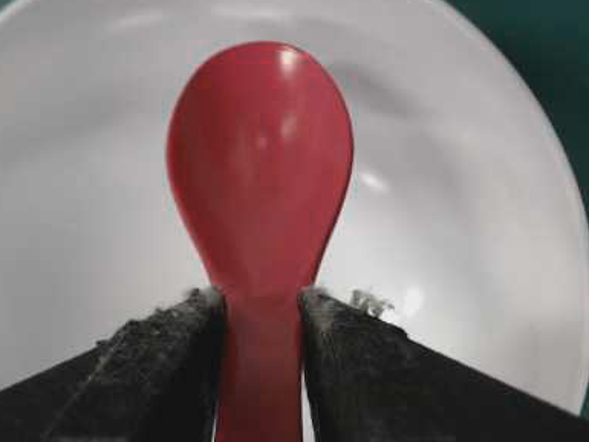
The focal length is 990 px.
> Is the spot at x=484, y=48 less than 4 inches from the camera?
No
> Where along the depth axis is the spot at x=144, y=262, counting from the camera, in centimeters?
27 centimeters
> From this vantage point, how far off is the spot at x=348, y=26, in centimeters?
24 centimeters
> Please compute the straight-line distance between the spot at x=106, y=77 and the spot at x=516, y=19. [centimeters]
11 centimeters
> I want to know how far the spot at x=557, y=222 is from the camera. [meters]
0.21 meters
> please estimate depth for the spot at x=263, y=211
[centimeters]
18 centimeters
